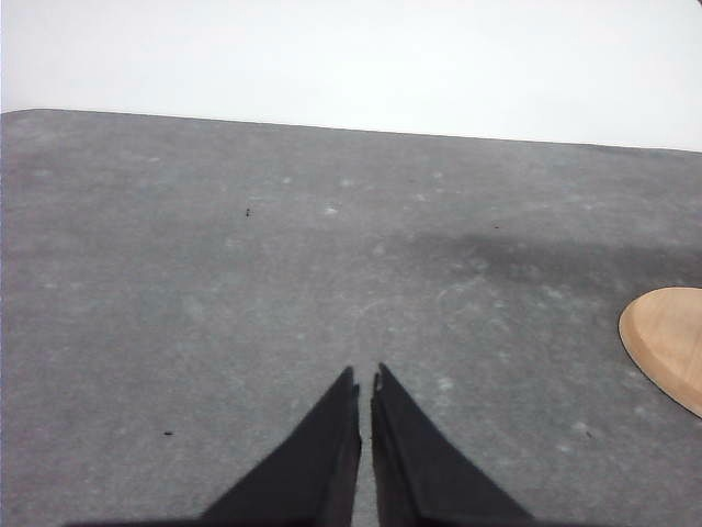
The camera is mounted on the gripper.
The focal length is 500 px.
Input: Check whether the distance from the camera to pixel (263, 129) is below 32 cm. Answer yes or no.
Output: no
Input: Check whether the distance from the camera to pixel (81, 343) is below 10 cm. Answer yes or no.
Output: no
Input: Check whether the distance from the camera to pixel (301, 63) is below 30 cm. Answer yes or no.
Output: no
